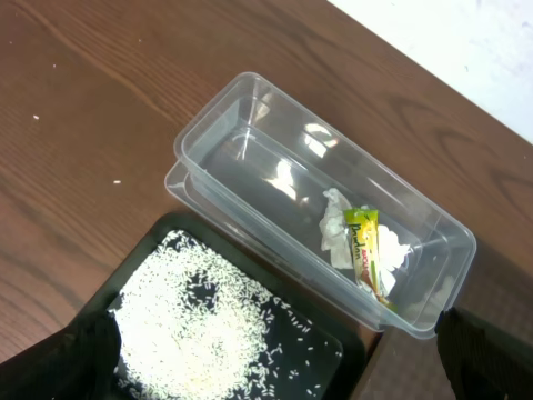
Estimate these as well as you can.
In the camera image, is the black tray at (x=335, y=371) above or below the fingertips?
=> below
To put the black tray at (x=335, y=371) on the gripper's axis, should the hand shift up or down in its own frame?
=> down
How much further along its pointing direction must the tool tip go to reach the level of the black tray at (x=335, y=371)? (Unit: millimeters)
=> 211 mm
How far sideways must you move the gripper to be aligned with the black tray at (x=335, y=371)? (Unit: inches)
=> 2.7 in to the right
